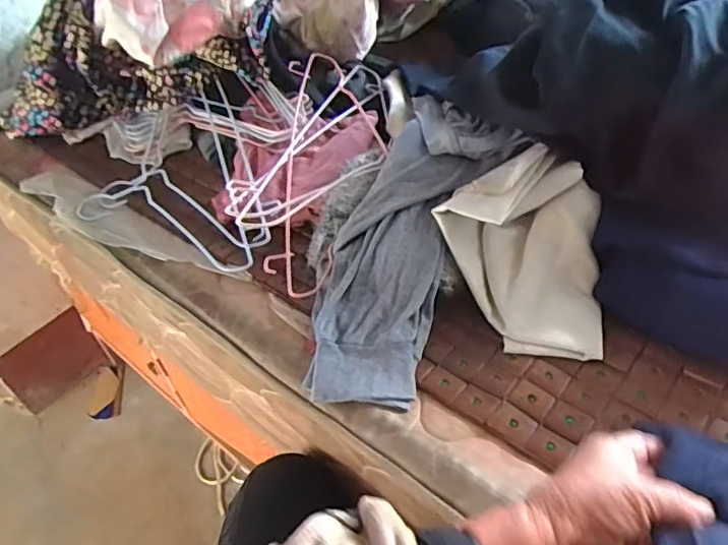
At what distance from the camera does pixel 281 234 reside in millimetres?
683

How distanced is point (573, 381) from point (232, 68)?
625 mm

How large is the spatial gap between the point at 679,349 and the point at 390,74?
1.843 ft

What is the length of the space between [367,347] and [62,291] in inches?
33.98

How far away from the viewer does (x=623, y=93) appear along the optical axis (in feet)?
1.98

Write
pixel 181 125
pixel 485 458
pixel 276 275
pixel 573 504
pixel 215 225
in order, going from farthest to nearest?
pixel 181 125, pixel 215 225, pixel 276 275, pixel 485 458, pixel 573 504

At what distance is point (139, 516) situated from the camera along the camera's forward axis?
3.694 ft

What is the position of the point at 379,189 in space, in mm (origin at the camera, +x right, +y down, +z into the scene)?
(18, -96, 674)

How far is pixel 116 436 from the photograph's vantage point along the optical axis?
1.27m

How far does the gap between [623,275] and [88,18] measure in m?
0.78

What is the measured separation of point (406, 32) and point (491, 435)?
2.836 feet

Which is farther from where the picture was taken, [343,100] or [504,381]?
[343,100]

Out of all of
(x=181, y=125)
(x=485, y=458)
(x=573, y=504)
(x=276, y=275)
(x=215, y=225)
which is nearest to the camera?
(x=573, y=504)

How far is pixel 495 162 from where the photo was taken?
68.9 centimetres

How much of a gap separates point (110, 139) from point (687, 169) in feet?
2.68

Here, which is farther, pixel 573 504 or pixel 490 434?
pixel 490 434

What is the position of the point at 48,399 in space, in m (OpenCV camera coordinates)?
(-0.720, 0.289, 1.334)

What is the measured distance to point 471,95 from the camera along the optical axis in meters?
0.75

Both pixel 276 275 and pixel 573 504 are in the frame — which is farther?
pixel 276 275

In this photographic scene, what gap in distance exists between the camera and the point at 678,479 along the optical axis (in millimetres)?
388

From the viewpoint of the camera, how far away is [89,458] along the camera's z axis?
121.9 centimetres

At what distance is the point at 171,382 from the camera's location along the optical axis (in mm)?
1047

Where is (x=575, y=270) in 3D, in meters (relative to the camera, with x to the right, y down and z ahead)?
(0.220, -0.002, 0.606)
